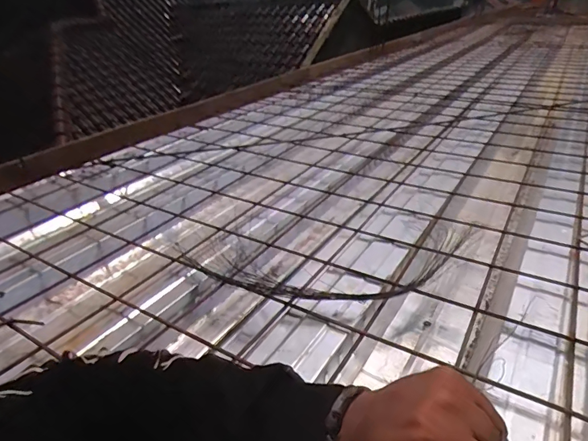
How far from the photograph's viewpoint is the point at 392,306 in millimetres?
756

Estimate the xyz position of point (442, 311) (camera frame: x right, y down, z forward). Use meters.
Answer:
(0.287, 0.177, 0.799)

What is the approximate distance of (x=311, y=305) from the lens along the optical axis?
0.760 meters

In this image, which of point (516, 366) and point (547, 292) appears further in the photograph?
point (547, 292)

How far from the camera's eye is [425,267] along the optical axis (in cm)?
83.0

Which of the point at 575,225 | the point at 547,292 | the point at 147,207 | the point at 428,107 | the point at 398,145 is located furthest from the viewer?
the point at 428,107

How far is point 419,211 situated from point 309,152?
61.1cm

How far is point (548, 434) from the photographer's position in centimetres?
54.0

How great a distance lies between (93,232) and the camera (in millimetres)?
1050

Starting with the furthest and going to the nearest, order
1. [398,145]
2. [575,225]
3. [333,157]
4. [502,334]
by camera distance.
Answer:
[398,145]
[333,157]
[575,225]
[502,334]

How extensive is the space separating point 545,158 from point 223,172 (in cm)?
106.0

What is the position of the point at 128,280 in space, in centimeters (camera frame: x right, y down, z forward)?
(-39.3, 14.3, 98.2)

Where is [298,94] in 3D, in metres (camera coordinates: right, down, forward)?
(0.026, -0.680, 2.229)

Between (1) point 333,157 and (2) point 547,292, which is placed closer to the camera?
(2) point 547,292

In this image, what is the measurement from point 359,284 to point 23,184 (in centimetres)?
131.2

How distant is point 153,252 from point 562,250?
37.69 inches

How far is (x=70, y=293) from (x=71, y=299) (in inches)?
0.64

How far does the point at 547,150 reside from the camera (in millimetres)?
1416

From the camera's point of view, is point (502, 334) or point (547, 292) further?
point (547, 292)

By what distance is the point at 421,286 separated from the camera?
2.546 ft

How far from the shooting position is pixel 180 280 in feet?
2.884

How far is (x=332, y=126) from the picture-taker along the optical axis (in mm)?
1843

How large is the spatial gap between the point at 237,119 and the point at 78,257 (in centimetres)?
97.4
